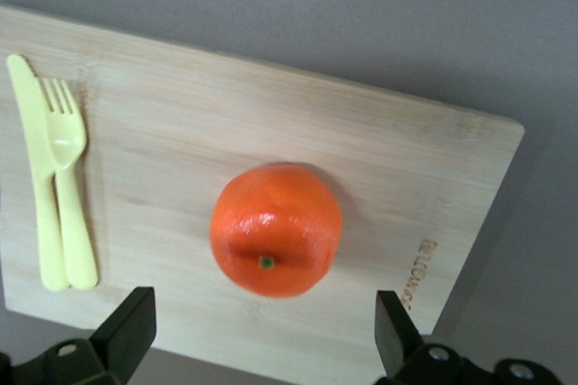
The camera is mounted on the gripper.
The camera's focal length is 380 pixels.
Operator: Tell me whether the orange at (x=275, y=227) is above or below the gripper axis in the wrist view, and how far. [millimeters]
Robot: Up by 31mm.
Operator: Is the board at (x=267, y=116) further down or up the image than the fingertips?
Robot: Up.
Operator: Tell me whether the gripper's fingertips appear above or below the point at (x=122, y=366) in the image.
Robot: Above.
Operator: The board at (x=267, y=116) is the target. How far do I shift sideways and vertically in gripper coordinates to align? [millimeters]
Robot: Left by 3mm, up by 88mm.
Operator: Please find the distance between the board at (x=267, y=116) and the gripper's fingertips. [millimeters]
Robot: 112mm.
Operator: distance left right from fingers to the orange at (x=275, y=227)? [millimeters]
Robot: Right by 3mm.
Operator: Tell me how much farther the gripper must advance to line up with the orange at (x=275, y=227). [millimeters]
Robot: 28mm.
